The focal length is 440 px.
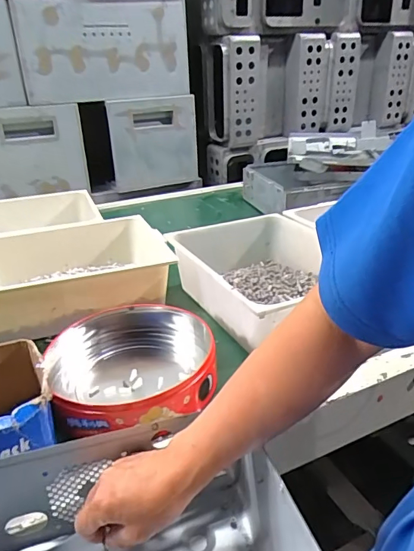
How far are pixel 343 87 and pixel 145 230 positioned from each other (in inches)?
46.79

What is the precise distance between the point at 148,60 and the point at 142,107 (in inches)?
5.81

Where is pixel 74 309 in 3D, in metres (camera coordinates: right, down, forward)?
(-0.233, 0.060, 0.781)

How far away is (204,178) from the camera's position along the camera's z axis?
169.0cm

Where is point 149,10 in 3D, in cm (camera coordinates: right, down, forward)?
(-18.2, -84.0, 138.9)

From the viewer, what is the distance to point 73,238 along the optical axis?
3.294 feet

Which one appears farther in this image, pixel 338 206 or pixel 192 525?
pixel 192 525

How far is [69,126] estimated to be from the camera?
4.631 feet

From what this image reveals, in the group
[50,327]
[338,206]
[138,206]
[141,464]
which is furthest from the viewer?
[138,206]

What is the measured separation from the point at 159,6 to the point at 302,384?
4.793ft

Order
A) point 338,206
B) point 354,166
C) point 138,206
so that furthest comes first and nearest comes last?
point 138,206
point 354,166
point 338,206

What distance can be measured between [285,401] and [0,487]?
268 millimetres

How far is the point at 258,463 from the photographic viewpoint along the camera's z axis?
1.334ft

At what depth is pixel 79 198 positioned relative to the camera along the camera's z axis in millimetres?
1218

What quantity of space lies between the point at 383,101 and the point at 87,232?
1.483 meters

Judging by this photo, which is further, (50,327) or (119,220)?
(119,220)

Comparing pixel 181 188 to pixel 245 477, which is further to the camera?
pixel 181 188

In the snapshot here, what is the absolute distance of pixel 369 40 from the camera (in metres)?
1.727

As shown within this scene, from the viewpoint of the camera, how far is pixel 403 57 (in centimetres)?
180.3

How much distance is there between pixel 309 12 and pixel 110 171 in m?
0.983

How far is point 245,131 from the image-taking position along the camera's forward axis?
165.1cm

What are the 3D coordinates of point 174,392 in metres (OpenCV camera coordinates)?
(-0.041, 0.149, 0.564)

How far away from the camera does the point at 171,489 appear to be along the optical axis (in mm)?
370
